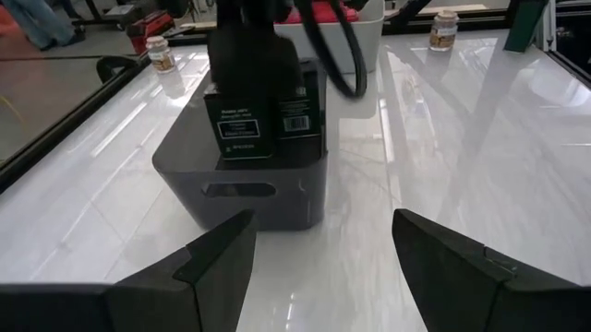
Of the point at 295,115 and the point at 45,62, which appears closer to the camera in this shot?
the point at 295,115

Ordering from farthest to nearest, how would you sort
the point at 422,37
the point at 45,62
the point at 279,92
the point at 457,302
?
the point at 45,62, the point at 422,37, the point at 279,92, the point at 457,302

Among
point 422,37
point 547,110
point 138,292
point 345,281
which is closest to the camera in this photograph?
point 138,292

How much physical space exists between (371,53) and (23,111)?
293.8cm

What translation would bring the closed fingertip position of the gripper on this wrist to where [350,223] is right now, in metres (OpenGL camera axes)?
(0.037, -0.030, -0.163)

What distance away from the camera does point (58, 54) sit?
3248 millimetres

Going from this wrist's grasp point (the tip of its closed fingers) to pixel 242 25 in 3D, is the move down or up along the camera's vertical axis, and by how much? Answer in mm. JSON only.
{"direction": "up", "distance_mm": 114}

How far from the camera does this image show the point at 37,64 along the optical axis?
3096 millimetres

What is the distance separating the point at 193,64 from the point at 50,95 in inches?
106.83

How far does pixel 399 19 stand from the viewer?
0.587m

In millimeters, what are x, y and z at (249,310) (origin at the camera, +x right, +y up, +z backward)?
(-36, -105, -222)

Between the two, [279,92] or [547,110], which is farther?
[547,110]

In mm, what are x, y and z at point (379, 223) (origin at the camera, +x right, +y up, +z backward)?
(73, -49, -270)

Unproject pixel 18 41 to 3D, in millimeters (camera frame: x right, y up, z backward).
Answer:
(-3386, 1553, -3585)

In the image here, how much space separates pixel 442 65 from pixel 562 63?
17.5 centimetres

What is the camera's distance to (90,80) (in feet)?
8.663

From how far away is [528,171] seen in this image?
30.0 centimetres

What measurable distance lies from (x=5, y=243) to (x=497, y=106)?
579 mm

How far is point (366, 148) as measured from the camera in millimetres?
349

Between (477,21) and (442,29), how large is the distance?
0.137 meters

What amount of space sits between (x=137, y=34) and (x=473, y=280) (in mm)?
3298

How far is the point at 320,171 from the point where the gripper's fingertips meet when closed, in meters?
0.115

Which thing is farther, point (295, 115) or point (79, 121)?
point (79, 121)

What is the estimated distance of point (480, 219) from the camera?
26.2cm

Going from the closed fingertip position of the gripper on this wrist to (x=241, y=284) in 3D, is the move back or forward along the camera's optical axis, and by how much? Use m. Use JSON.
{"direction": "back", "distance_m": 0.020}

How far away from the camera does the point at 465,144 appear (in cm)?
33.8

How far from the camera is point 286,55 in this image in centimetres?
19.8
